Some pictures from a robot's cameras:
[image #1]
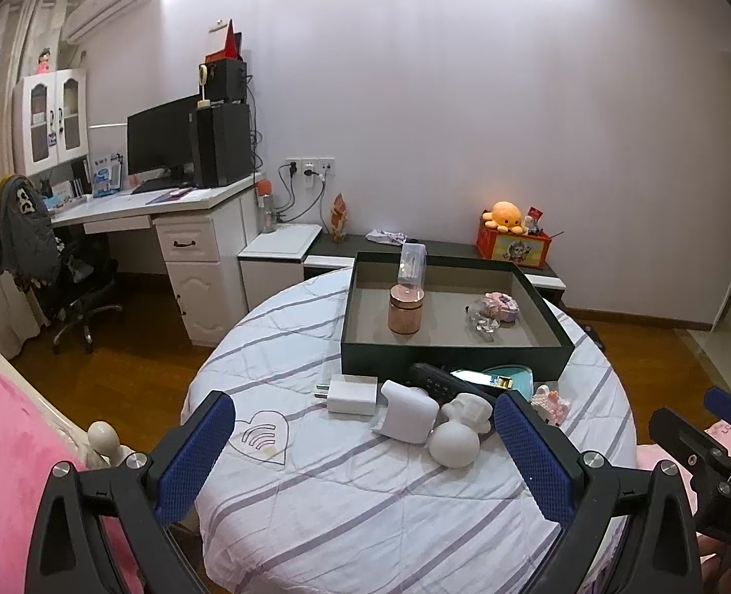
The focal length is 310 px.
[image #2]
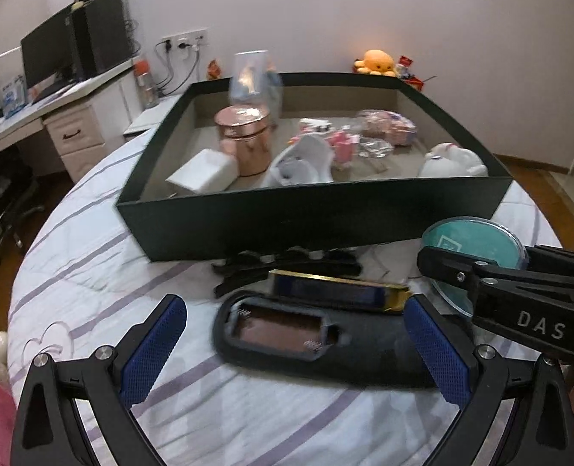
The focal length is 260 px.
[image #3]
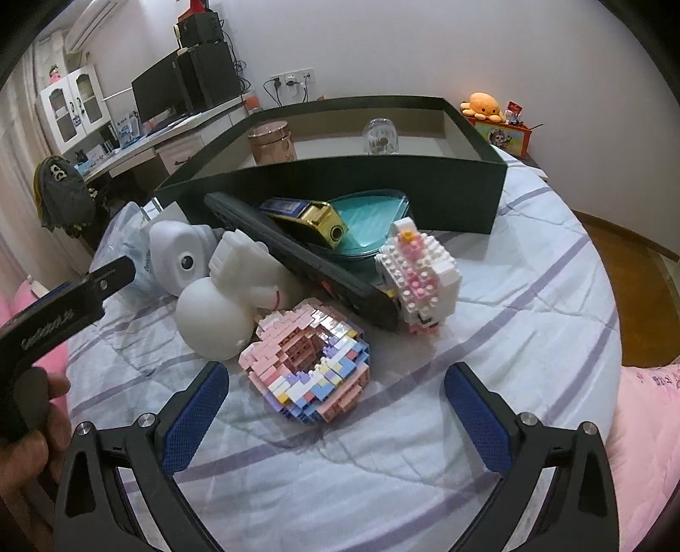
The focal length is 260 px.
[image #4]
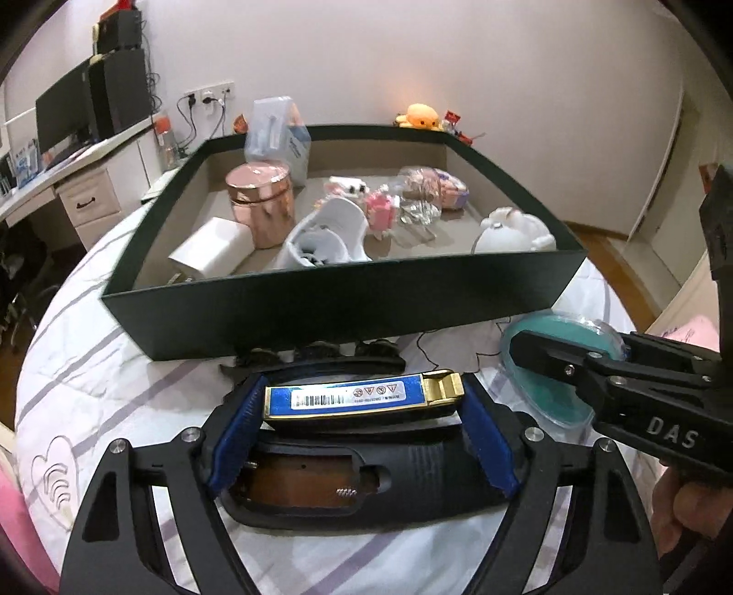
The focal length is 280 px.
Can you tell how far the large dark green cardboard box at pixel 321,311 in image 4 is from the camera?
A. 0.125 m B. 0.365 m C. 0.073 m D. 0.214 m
A. 0.125 m

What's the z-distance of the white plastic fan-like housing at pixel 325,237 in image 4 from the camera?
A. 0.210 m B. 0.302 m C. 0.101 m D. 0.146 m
D. 0.146 m

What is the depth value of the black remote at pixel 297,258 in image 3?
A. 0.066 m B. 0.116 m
B. 0.116 m

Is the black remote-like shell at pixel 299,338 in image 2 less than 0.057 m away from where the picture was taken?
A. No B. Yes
A. No

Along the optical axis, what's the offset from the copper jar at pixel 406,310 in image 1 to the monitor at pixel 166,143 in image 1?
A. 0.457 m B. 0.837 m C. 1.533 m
B. 0.837 m

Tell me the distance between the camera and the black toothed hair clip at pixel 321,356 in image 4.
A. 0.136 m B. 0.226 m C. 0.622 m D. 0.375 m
A. 0.136 m

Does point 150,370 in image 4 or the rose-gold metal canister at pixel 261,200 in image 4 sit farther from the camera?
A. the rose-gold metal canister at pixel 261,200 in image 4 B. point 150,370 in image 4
A. the rose-gold metal canister at pixel 261,200 in image 4

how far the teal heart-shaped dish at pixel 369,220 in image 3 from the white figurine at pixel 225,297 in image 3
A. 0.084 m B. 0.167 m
A. 0.084 m

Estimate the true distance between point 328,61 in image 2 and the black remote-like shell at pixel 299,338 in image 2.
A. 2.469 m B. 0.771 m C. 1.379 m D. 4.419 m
C. 1.379 m

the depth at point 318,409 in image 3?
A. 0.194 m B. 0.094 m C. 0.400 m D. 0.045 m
B. 0.094 m

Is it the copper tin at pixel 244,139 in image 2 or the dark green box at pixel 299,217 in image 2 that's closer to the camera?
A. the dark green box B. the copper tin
A. the dark green box

